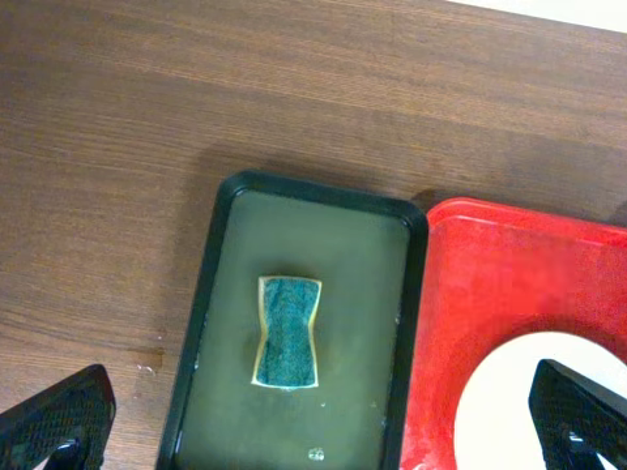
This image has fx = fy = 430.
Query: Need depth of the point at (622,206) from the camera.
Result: 43.5 cm.
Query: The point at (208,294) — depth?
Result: 37.9 cm.
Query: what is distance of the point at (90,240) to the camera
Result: 39.4 cm.
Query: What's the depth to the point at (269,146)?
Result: 42.4 cm.
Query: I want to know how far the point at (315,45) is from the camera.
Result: 45.1 cm.
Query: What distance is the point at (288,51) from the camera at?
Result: 44.8 cm.
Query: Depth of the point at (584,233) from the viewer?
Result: 41.3 cm.
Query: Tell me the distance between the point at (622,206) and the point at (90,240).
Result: 53.4 cm.
